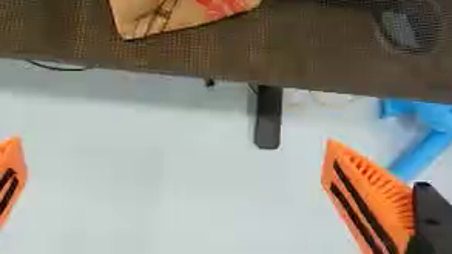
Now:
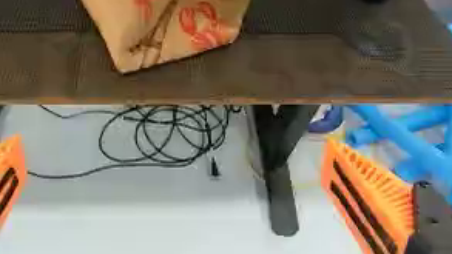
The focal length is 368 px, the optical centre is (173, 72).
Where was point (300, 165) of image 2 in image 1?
hidden
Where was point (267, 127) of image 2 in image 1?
hidden
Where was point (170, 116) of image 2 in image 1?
hidden
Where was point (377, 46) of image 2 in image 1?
[408, 33]
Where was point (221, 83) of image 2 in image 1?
[229, 62]
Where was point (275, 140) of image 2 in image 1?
hidden
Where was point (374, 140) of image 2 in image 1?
hidden
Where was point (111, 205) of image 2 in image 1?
[108, 101]
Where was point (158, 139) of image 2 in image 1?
hidden
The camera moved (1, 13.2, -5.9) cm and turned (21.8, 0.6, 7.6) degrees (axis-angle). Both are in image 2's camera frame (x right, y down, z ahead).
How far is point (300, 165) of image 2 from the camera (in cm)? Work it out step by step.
Same point in image 1: hidden, so can't triangulate
Depth by eye ≈ 112.5 cm
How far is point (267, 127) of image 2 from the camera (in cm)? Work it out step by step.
Same point in image 1: hidden, so can't triangulate
Depth by eye ≈ 113.8 cm
